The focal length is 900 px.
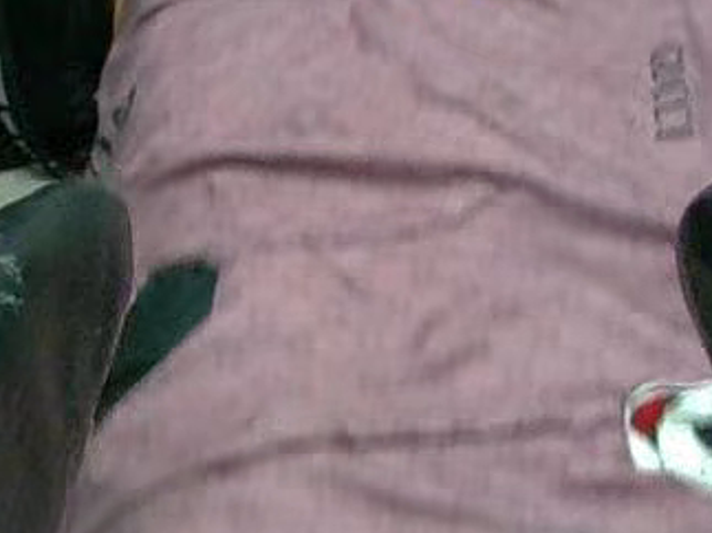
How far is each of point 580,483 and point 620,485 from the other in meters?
0.01

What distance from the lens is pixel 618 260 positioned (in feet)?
1.50

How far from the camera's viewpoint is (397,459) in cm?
36.8

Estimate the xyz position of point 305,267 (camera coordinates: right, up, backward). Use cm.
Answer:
(-2.5, 0.0, -45.0)

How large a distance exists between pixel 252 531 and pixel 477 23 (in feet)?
1.36

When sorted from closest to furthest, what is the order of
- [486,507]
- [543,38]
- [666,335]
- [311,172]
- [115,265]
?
[115,265]
[486,507]
[666,335]
[311,172]
[543,38]

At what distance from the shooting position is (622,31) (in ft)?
2.06

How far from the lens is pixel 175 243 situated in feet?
1.62

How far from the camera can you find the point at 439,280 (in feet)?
1.46

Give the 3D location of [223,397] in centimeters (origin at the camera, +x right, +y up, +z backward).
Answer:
(-5.7, -5.6, -39.3)

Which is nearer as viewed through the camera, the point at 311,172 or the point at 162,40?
the point at 311,172

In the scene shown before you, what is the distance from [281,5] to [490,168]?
0.25m

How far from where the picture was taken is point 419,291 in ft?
1.45

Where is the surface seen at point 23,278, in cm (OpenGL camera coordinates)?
(-2.7, -0.1, -7.3)

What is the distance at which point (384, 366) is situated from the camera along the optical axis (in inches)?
15.92

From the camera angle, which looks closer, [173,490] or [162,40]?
[173,490]

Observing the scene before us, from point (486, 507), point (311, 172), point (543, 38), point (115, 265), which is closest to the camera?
point (115, 265)

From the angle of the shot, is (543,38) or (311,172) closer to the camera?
(311,172)

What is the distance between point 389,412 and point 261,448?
55mm

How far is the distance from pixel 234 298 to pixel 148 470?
0.302 feet

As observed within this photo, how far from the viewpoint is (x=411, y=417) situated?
38.3 cm

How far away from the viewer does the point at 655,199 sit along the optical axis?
0.50 meters

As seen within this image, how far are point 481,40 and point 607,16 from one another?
104 millimetres
